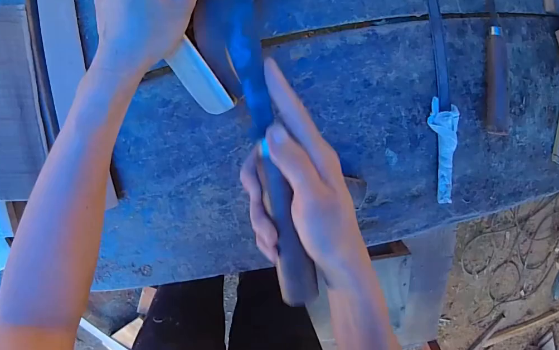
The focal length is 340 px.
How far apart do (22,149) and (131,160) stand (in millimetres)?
135

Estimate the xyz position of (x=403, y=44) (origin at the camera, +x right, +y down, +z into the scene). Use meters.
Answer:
(0.156, -0.155, 0.376)

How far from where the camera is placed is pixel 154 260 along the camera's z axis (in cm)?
42.7

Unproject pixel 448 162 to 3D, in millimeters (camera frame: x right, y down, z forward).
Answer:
(221, -18, 406)

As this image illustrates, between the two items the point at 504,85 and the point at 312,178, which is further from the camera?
the point at 504,85

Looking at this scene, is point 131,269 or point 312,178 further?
point 131,269

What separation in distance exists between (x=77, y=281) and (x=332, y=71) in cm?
33.3

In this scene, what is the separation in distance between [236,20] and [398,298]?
638mm

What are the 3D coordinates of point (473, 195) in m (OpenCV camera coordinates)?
(0.281, 0.023, 0.433)

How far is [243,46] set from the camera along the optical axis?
251 millimetres

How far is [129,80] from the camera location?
210 millimetres

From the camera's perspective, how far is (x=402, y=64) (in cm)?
38.2

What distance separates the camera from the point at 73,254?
0.20 meters

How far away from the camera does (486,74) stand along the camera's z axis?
0.39m

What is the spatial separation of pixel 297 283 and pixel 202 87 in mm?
170

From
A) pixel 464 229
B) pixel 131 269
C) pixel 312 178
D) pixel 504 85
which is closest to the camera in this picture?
pixel 312 178

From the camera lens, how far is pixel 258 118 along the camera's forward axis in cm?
25.7

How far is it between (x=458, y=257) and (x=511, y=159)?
37.51 inches

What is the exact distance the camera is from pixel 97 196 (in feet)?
0.71

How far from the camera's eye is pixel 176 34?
0.710ft

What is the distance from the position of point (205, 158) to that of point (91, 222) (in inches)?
7.61

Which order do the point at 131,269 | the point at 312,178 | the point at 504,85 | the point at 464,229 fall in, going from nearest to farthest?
the point at 312,178, the point at 504,85, the point at 131,269, the point at 464,229
